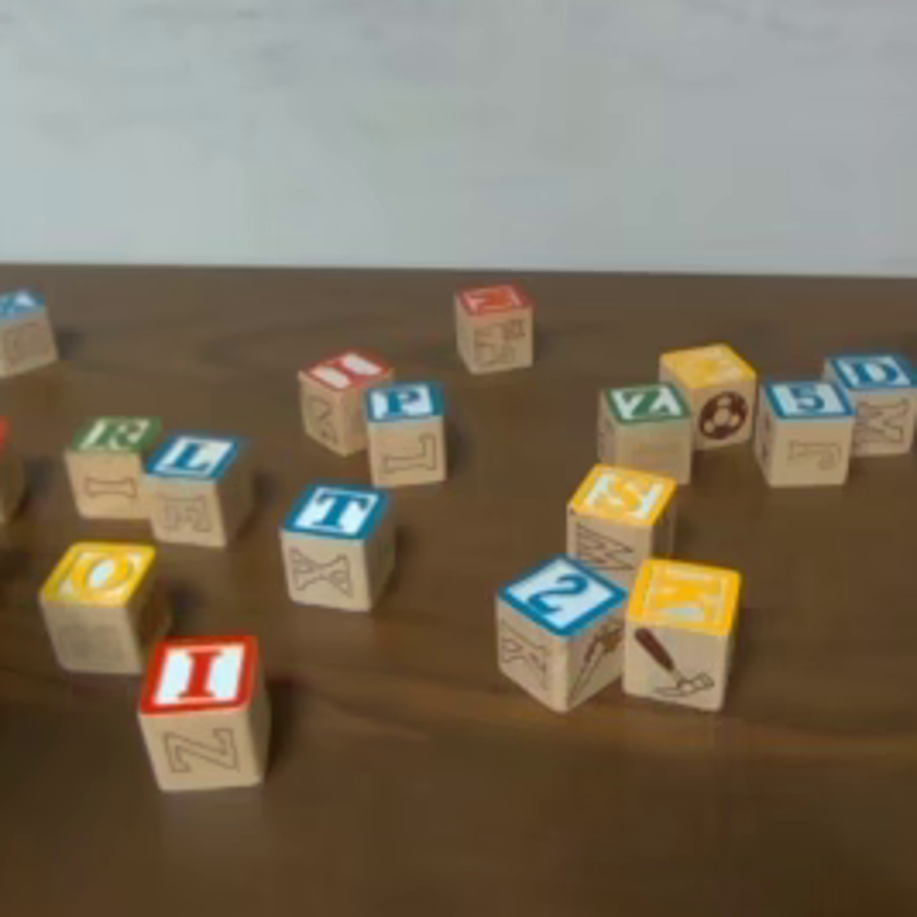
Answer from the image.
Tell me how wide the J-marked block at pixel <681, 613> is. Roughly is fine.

0.03 m

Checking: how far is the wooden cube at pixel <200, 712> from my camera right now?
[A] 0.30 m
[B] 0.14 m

A

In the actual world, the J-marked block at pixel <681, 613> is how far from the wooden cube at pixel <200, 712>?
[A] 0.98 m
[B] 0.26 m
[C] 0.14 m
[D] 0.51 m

C

